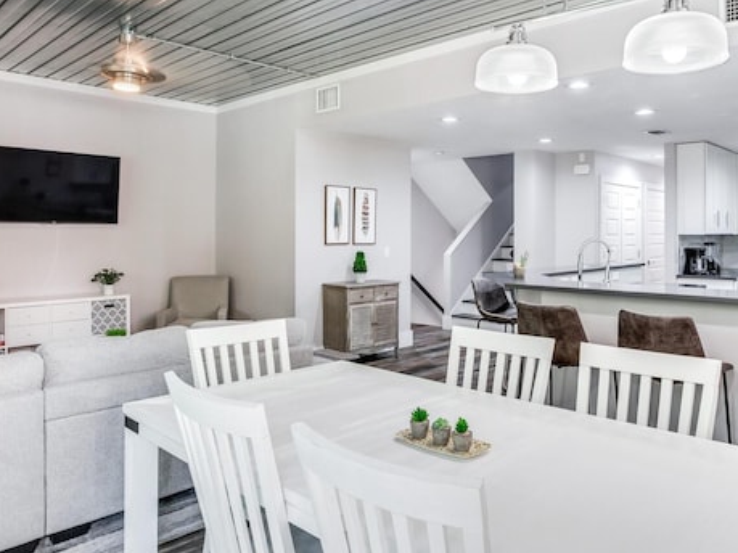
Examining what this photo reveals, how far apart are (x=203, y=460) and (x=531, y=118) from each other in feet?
14.2

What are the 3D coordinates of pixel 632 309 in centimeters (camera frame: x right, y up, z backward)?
(160, -20, -363)

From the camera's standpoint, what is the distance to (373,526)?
1.05 metres

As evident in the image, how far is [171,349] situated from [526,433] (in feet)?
6.01

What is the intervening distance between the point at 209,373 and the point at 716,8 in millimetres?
3102

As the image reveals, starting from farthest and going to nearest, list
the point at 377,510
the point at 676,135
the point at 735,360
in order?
the point at 676,135 → the point at 735,360 → the point at 377,510

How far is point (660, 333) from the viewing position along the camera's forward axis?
3.10m

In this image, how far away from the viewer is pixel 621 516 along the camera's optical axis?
131 cm

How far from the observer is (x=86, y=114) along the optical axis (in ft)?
19.1

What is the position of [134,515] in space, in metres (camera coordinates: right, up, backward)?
(-0.84, -0.85, -2.18)

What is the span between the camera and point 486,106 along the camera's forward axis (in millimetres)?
4572

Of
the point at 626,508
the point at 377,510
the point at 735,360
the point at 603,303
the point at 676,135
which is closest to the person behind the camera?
the point at 377,510

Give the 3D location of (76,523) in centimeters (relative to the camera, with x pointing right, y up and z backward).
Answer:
(-127, -107, -267)

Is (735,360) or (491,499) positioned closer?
(491,499)

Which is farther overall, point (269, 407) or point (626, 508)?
point (269, 407)

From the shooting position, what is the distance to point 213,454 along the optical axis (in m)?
1.50

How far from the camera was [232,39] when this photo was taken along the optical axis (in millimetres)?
4301

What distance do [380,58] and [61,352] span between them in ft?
10.7

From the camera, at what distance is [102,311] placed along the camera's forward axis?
18.7 feet

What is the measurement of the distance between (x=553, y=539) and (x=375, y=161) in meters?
5.58

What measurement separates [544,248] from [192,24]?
204 inches

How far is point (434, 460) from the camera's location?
5.39ft

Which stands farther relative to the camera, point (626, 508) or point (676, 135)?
point (676, 135)
